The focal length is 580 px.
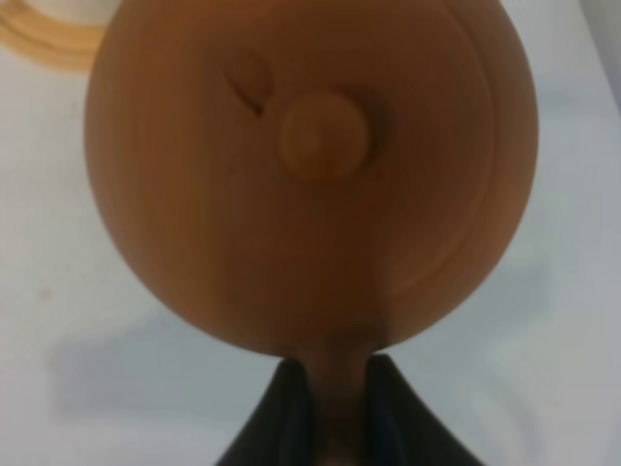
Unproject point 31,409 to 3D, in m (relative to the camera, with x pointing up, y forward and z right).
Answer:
(-0.049, 0.168, -0.079)

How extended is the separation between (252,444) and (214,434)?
11.8cm

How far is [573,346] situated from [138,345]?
0.199 m

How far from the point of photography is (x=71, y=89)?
0.176 metres

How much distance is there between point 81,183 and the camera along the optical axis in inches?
6.93

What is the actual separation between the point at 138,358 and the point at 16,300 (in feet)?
0.129

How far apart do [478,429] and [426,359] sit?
0.130ft

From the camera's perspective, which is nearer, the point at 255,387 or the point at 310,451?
the point at 310,451

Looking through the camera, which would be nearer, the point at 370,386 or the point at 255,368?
the point at 370,386

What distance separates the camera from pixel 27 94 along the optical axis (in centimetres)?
17.0

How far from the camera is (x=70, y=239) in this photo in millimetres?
174

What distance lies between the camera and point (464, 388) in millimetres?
245

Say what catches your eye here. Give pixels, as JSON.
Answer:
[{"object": "teapot", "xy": [310, 165]}]

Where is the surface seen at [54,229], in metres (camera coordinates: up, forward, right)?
(0.002, 0.172, -0.074)

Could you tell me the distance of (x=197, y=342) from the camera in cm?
19.5

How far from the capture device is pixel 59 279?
0.567 ft

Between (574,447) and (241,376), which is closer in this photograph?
(241,376)

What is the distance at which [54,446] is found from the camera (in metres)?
0.171
